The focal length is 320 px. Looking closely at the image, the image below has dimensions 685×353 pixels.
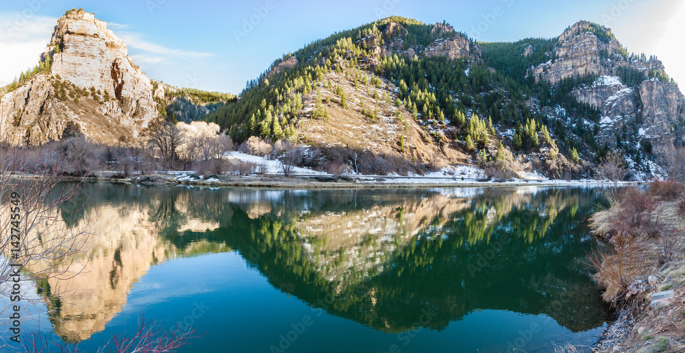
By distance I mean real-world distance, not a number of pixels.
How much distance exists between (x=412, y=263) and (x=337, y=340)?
7.50 meters

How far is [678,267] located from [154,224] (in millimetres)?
26524

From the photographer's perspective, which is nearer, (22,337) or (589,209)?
(22,337)

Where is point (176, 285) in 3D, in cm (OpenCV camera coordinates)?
(-619, 406, 1202)

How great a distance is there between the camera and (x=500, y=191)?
66688 mm

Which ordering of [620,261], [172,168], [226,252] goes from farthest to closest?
[172,168] > [226,252] > [620,261]

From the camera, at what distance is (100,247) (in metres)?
15.6

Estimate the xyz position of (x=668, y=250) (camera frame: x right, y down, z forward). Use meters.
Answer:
(12.00, 2.73, 11.89)

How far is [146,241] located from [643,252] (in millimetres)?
23337

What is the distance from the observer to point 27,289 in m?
9.76

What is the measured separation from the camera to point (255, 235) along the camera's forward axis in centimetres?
2048

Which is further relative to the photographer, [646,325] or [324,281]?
[324,281]

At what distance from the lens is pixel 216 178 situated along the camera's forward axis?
6150 centimetres

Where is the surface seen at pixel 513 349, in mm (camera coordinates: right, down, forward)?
(4530, 4576, 8555)

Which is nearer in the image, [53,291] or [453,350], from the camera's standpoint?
[453,350]

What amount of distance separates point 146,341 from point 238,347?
83.0 inches

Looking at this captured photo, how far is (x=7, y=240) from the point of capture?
477 cm

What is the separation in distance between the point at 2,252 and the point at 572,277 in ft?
59.5

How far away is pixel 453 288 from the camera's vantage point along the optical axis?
12.7 m

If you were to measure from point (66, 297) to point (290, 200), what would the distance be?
2956 cm

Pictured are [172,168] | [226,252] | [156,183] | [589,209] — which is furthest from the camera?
[172,168]

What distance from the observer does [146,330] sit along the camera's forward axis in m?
8.34

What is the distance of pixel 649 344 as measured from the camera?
680 cm
